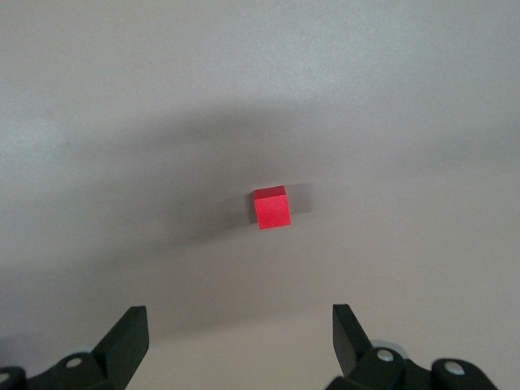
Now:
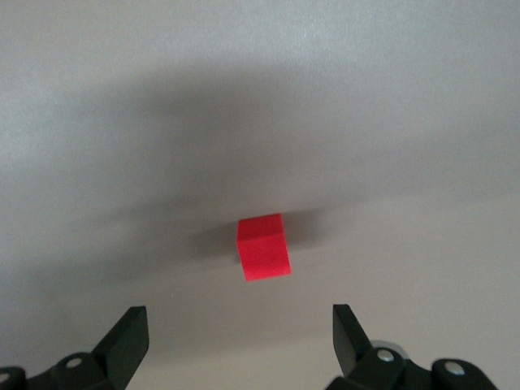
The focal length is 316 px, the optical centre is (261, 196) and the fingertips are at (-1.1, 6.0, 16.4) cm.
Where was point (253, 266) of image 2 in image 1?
[265, 217]
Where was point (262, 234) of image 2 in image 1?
[272, 195]
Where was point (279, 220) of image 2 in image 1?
[283, 189]
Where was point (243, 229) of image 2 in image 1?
[258, 194]
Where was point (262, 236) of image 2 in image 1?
[272, 196]
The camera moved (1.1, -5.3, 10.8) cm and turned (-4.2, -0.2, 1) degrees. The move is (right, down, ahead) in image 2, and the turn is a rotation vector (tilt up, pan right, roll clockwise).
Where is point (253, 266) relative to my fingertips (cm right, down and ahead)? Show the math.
Match in image 1: (265, 217)
Lens distortion: small
Without the rotation = (265, 217) rotated by (4.2, 0.2, -1) degrees = (266, 194)
Parallax in y = 194 − 266 = -72 px
Pixels from centre = 194 − 196 = -2 px
Depth = (focal length × move down − pixels from centre × move ahead) ÷ parallax = (316 × (-5.3) − (-2) × 10.8) ÷ (-72) = (-1674.8 − (-21.6)) ÷ (-72) = -1653.2 ÷ (-72) = 23.0 cm
Right of the camera = (x − centre x) × depth ÷ focal length = (253 − 261) × 23.0 ÷ 316 = -0.6 cm
Down from the camera = (y − centre y) × depth ÷ focal length = (266 − 196) × 23.0 ÷ 316 = 5.1 cm
Offset = (right, down, depth) − fingertips = (-0.6, 5.1, 23.0) − (-1.1, 6.0, 16.4) = (0.5, -0.9, 6.6) cm
Would closing now pinch that exact spot? no
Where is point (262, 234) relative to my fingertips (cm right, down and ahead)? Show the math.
Match in image 1: (272, 195)
Lens distortion: small
Without the rotation = (272, 195) rotated by (4.2, 0.2, -1) degrees = (273, 172)
Parallax in y = 172 − 234 = -62 px
Pixels from centre = 172 − 196 = -24 px
Depth = (focal length × move down − pixels from centre × move ahead) ÷ parallax = (316 × (-5.3) − (-24) × 10.8) ÷ (-62) = (-1674.8 − (-259.2)) ÷ (-62) = -1415.6 ÷ (-62) = 22.8 cm
Right of the camera = (x − centre x) × depth ÷ focal length = (262 − 261) × 22.8 ÷ 316 = 0.1 cm
Down from the camera = (y − centre y) × depth ÷ focal length = (234 − 196) × 22.8 ÷ 316 = 2.7 cm
Offset = (right, down, depth) − fingertips = (0.1, 2.7, 22.8) − (-1.1, 6.0, 16.4) = (1.2, -3.3, 6.4) cm
Would closing now pinch that exact spot? no
